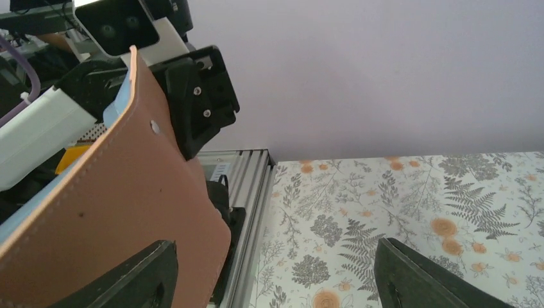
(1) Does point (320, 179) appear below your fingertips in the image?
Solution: No.
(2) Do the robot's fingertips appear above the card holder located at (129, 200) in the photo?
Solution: No.
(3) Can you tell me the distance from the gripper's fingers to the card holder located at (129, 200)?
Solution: Looks like 6.1 cm.
